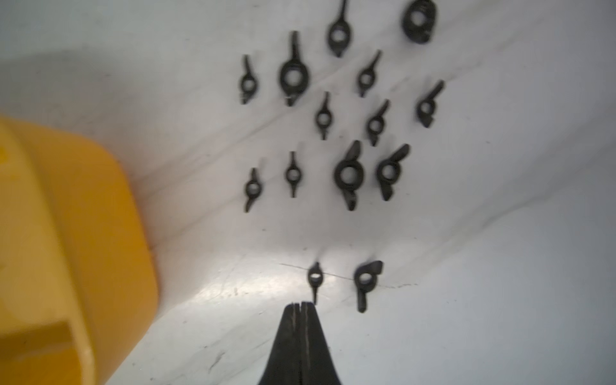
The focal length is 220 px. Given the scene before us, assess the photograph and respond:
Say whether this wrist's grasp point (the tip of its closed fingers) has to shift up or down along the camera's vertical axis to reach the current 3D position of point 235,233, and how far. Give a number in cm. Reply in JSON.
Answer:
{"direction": "up", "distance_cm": 2.4}

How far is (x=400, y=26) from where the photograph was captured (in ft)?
0.458

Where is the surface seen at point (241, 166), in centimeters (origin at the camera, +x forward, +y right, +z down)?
(14.9, -4.2, -1.7)

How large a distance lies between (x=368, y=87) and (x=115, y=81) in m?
0.169

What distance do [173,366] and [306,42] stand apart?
0.237 metres

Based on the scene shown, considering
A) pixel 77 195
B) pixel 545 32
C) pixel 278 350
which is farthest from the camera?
pixel 545 32

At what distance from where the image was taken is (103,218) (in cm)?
11.4

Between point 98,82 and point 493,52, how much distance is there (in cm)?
26.2

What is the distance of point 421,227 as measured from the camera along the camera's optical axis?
5.92 inches

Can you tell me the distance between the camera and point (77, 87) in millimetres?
146

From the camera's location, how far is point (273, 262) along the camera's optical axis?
0.154 metres

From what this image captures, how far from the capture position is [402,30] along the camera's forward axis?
14.0 centimetres

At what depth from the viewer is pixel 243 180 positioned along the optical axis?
0.491 ft

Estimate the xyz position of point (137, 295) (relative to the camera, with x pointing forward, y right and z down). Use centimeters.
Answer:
(12.4, -9.5, 5.5)

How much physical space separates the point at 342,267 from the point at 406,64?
0.441ft

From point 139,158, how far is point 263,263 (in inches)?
4.33

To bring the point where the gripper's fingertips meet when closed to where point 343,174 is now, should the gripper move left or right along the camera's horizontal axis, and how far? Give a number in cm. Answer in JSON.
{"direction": "right", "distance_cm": 2.8}

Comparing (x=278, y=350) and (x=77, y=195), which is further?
(x=77, y=195)

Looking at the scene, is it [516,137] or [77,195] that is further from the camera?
[516,137]

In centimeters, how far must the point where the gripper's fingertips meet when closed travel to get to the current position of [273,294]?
6.7

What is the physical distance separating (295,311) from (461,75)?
167mm

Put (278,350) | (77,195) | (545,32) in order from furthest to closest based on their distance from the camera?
(545,32) → (77,195) → (278,350)

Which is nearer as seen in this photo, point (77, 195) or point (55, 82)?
point (77, 195)

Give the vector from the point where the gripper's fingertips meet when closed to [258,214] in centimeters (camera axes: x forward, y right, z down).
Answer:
(5.6, -3.1, -3.6)

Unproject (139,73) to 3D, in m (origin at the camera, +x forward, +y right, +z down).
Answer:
(0.145, -0.110, -0.075)

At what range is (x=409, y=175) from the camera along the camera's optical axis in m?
0.148

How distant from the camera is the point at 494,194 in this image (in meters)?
0.148
